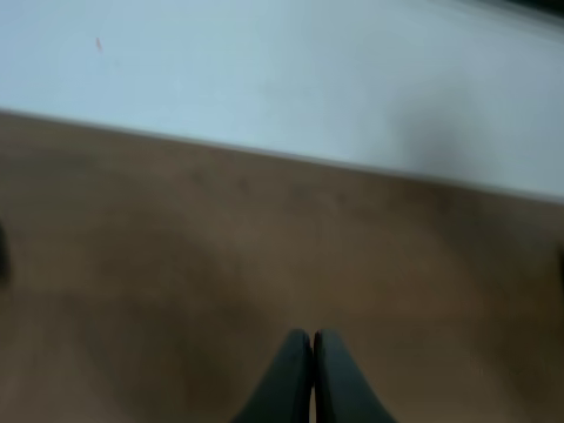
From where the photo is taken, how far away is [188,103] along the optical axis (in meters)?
0.719

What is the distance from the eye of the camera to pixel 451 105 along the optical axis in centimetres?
73.4

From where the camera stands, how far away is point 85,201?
2.110 ft

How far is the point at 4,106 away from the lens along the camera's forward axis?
71.4 centimetres

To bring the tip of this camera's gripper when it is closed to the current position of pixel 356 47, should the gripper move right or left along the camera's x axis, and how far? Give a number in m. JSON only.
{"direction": "right", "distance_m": 0.120}

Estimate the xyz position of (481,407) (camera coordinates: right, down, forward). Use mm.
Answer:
(304, 299, 554)

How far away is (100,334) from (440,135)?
2.338 ft

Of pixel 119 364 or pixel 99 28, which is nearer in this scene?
pixel 119 364

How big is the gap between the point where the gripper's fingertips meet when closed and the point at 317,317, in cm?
52.1

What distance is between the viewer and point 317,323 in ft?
1.936

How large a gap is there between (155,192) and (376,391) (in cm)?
48.4

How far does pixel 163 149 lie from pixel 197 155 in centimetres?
6.4

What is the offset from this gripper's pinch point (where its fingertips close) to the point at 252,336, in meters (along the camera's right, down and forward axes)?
(-0.050, 0.147, 0.461)

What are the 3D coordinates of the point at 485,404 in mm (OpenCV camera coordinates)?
(313, 298, 558)

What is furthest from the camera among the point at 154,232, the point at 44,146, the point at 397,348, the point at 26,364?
the point at 44,146

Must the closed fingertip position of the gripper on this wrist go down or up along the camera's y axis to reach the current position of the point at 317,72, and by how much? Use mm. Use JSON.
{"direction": "up", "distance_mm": 282}

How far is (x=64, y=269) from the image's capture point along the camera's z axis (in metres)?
0.564

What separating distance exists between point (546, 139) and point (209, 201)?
74.7 cm

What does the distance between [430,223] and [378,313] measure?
10.48 inches

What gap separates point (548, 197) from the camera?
0.948 meters

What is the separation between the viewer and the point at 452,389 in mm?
563

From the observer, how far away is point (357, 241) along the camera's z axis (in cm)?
71.2

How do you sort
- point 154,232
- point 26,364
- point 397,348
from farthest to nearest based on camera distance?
point 154,232 > point 397,348 > point 26,364

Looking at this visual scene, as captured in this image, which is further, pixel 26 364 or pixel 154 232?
pixel 154 232

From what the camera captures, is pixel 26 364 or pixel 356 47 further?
pixel 356 47

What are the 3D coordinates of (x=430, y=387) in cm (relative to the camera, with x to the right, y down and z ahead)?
(22.5, 26.7, 55.9)

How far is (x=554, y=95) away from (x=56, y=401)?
96.2 centimetres
